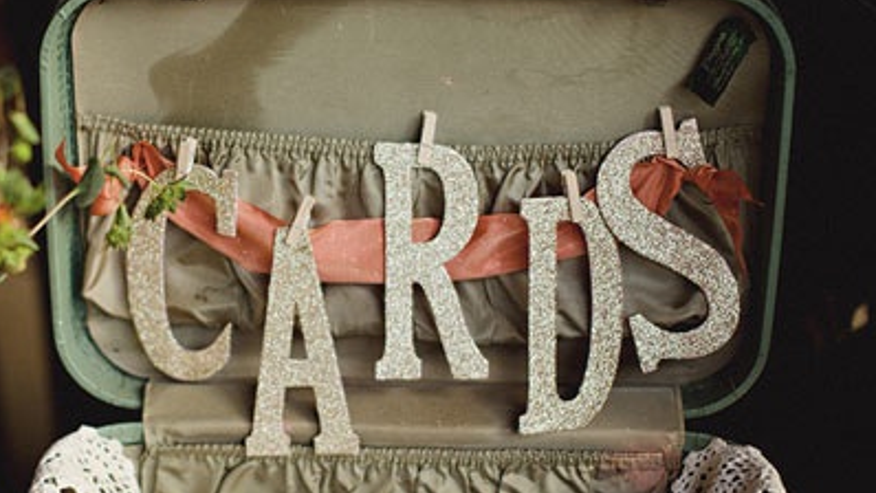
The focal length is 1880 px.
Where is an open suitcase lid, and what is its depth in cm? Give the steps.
Pixel: (384, 91)
Opposite edges: (47, 104), (786, 111)
Apparent span = √((786 - 47)² + (111 - 104)²) = 739 px
Real span ≈ 44.7 cm
Depth = focal length · real span / apparent span = 1880 · 44.7 / 739 = 113.7 cm
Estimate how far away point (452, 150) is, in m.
1.15
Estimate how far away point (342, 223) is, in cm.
116.2
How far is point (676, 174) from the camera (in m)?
1.13
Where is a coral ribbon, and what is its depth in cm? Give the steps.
Pixel: (474, 260)
Opposite edges: (71, 174), (738, 214)
Apparent span = √((738 - 71)² + (214 - 174)²) = 668 px
Real span ≈ 41.3 cm
Depth = focal length · real span / apparent span = 1880 · 41.3 / 668 = 116.2 cm
